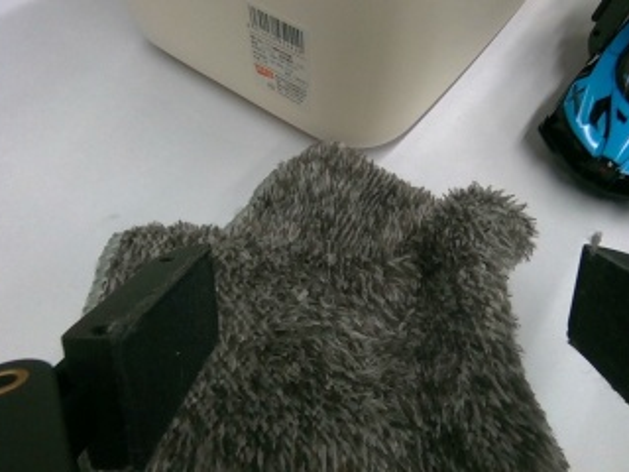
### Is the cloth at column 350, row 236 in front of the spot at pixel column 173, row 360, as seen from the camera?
No

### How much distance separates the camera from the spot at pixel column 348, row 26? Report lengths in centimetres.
14.0

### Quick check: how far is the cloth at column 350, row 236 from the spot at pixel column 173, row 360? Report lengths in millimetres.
94

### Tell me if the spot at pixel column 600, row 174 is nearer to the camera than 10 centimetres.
No

